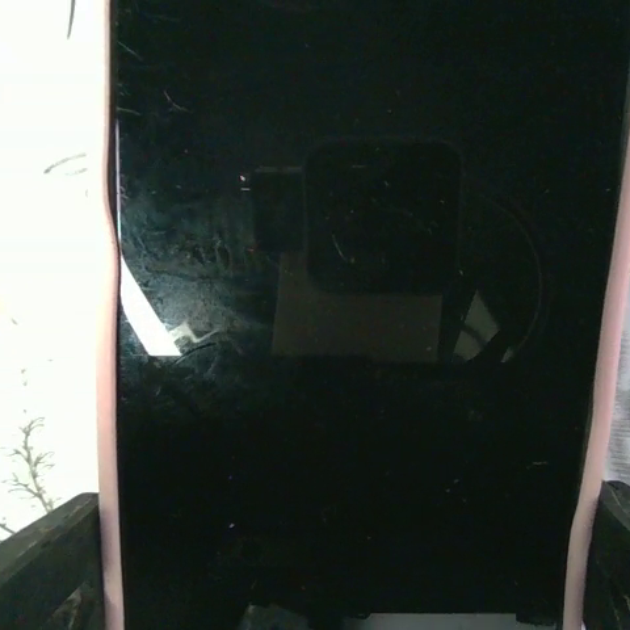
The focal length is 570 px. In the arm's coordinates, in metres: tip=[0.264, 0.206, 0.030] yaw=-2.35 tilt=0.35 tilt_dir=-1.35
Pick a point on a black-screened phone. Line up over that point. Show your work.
Black-screened phone: pixel (358, 328)
Spot straight below the gripper: (351, 520)
Offset right in the image ~ 0.002 m
Offset up in the image ~ 0.033 m
Image right, in the arm's axes = (cos(yaw), sin(yaw)) = (cos(-2.35), sin(-2.35)) = (-0.703, -0.711)
Image up, in the arm's axes = (-sin(yaw), cos(yaw)) = (0.711, -0.703)
Move = offset right * image right + offset up * image up = 0.002 * (-0.703, -0.711) + 0.033 * (0.711, -0.703) = (0.022, -0.025) m
New position = tip + move = (0.264, 0.206) + (0.022, -0.025) = (0.286, 0.181) m
Distance to move = sqrt(0.022**2 + (-0.025)**2) = 0.033 m
Lined up already (within 0.02 m)? 0.033 >= 0.02, so no
